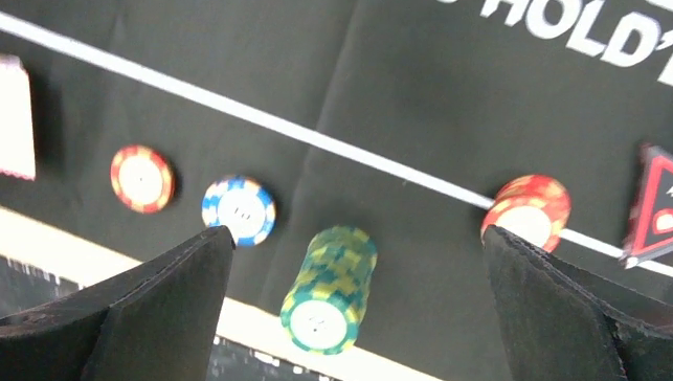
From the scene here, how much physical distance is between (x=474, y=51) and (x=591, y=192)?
101 millimetres

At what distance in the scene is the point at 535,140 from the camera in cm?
23.8

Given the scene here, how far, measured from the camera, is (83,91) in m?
0.280

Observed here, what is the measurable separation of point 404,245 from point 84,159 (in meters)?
0.211

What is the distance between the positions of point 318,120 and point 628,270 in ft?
0.649

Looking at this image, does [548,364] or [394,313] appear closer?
[548,364]

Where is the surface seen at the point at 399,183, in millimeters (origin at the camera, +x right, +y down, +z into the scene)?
(37, -4, 262)

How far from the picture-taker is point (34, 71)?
0.282 meters

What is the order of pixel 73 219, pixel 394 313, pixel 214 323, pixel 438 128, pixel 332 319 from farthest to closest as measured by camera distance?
pixel 73 219 > pixel 394 313 > pixel 438 128 > pixel 332 319 > pixel 214 323

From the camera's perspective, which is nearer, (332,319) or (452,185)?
(332,319)

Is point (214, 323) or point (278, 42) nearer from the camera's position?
point (214, 323)

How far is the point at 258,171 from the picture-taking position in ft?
0.906

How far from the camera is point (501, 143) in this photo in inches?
9.52

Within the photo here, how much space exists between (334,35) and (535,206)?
13.8 cm

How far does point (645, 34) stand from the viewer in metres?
0.209

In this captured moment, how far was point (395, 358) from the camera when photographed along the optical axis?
1.009 ft

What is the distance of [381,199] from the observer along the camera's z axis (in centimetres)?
26.7

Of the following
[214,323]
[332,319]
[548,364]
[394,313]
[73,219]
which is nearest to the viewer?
[548,364]

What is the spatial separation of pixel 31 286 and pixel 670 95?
1.402 feet

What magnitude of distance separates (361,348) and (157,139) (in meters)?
0.189

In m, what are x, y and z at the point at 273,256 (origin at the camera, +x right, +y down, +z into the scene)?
(-0.040, 0.043, 0.296)

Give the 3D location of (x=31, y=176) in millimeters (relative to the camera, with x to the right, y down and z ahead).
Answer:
(-187, -9, 287)

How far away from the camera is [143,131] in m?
0.282
